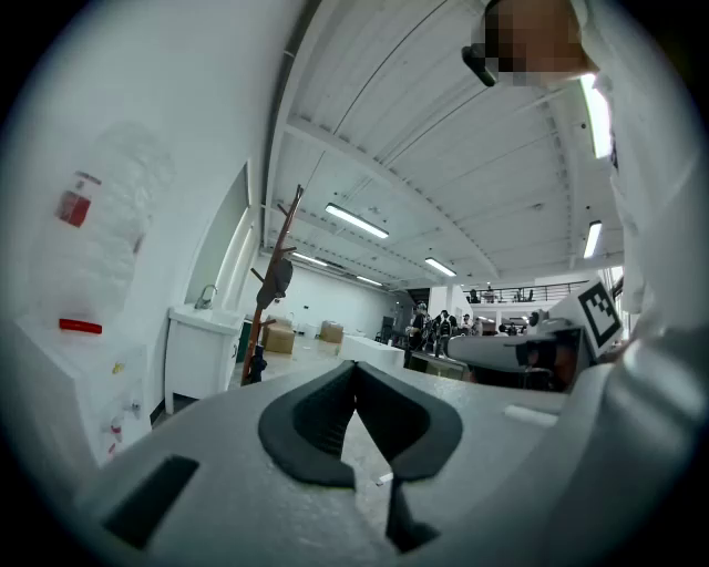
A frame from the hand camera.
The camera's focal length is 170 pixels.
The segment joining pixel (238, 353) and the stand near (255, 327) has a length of 6.8 feet.
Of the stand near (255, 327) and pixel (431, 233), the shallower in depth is the stand near (255, 327).
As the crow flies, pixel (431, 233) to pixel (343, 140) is 7.5 feet.
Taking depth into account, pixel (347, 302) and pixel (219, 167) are 16.5 feet apart.
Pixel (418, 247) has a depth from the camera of 12.3 feet.
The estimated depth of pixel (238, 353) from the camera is 6.9 feet.
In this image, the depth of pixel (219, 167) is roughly 2.9 feet.
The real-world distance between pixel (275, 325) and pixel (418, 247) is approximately 12.2 feet.
